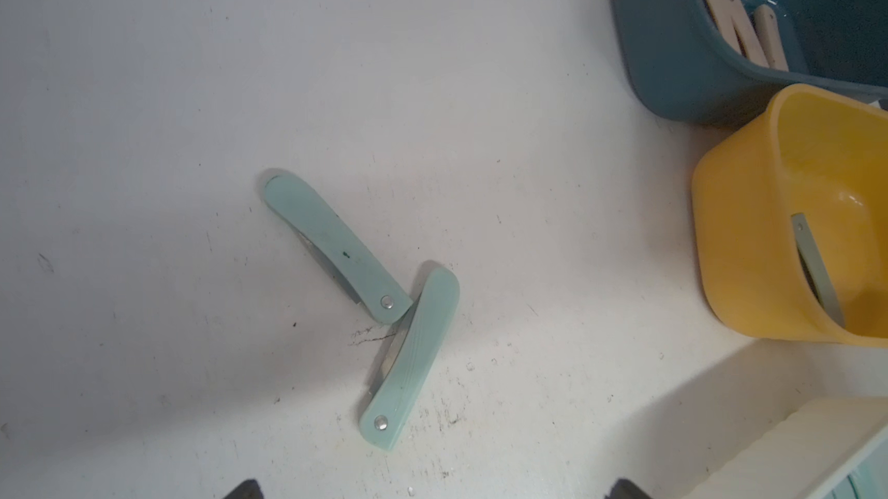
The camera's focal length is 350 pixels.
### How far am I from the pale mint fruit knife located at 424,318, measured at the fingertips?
111 mm.

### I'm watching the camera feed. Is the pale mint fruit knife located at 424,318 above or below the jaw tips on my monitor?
Above.

